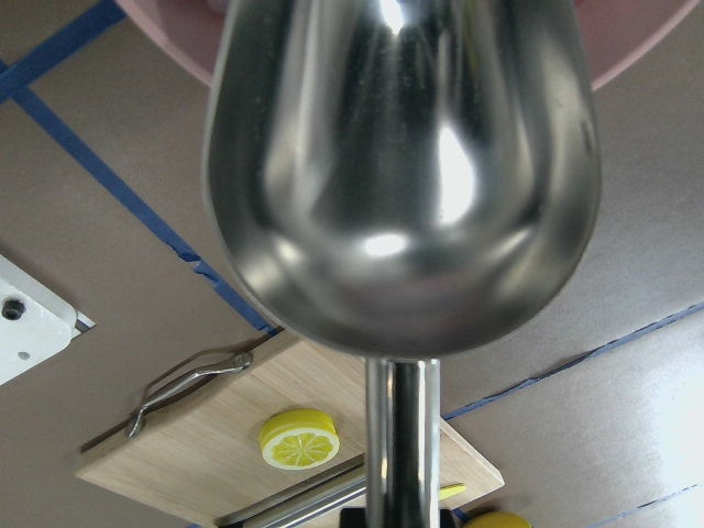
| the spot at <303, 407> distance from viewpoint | 38.5 centimetres |
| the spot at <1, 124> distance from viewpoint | 23.5 centimetres |
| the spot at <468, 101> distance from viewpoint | 11.2 centimetres |
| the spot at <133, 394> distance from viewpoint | 36.9 centimetres |
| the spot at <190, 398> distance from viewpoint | 36.8 centimetres |
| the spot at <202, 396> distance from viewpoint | 36.3 centimetres |
